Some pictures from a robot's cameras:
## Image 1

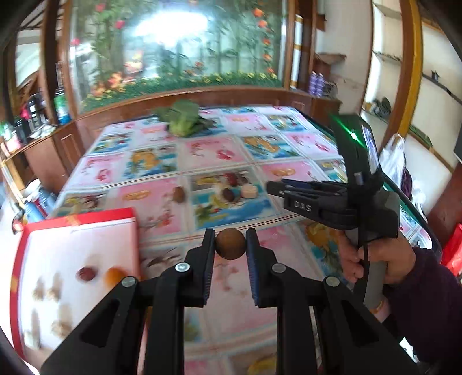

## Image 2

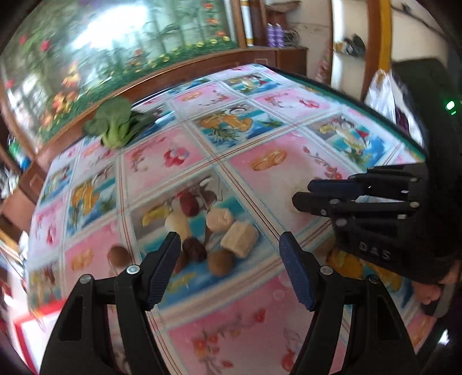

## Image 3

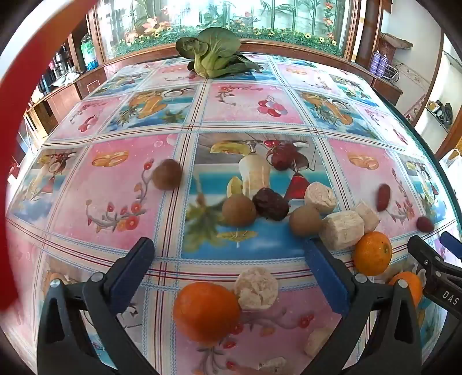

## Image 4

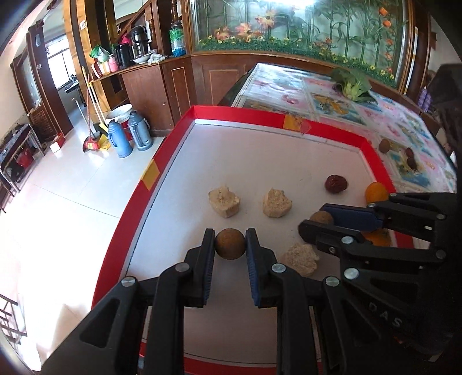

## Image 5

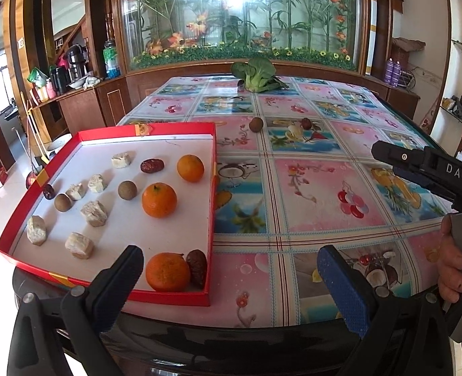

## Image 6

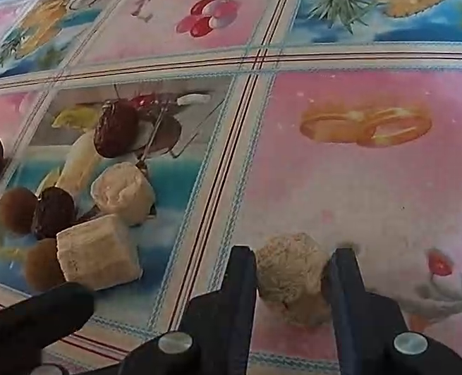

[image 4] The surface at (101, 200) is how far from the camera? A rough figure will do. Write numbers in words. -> One thousand one hundred six millimetres.
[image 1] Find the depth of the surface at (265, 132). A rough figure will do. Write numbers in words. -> Four hundred ninety-nine millimetres.
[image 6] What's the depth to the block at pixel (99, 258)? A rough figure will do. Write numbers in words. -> One hundred forty-eight millimetres.
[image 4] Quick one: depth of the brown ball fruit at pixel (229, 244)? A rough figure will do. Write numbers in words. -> One hundred five millimetres.
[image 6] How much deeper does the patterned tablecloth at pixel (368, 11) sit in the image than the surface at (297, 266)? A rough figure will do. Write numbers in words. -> Eighty-six millimetres.
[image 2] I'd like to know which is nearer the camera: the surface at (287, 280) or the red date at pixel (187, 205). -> The surface at (287, 280).
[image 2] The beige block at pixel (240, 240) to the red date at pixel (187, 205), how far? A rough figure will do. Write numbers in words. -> Sixty-nine millimetres.
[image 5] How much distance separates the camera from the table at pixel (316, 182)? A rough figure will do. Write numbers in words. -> Two hundred forty-two millimetres.
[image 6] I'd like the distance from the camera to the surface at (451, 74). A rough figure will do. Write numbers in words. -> One hundred sixty-six millimetres.
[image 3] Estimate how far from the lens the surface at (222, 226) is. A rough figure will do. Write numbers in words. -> One hundred nineteen millimetres.
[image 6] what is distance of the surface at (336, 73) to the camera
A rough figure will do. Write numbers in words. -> One hundred eighty-eight millimetres.
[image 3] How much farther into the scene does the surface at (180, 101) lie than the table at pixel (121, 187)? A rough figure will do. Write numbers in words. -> Eighty-six millimetres.
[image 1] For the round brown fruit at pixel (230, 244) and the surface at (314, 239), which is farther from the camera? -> The surface at (314, 239).
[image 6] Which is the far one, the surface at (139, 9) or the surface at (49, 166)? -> The surface at (139, 9).
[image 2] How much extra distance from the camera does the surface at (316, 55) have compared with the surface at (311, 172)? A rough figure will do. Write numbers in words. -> Eight hundred forty-one millimetres.
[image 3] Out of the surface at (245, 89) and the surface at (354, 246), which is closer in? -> The surface at (354, 246).
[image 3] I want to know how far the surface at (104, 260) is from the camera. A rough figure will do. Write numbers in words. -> Ninety-nine millimetres.
